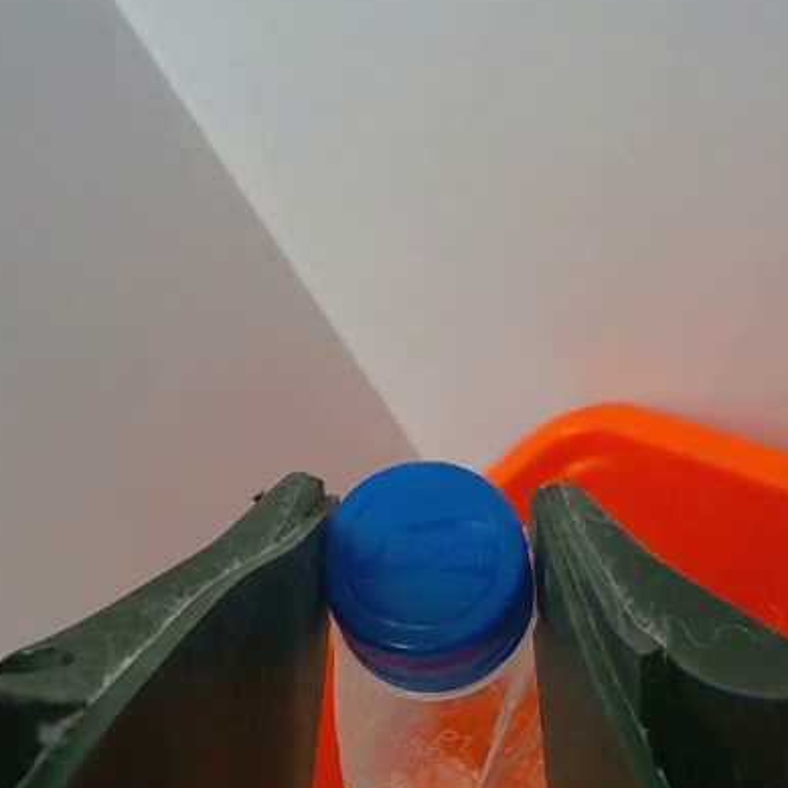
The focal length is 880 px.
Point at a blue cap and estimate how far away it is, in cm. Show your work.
Location: (428, 574)
Edges: (411, 462), (443, 689)
Size in the image = sqrt((443 - 411)**2 + (689 - 462)**2) = 229 px
Actual size ~ 3.1 cm
Distance from the camera = focal length * actual size / size in the image = 880 * 3.1 / 229 = 11.9 cm
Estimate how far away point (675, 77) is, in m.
0.280
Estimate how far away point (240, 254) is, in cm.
51.4
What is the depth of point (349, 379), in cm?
56.7
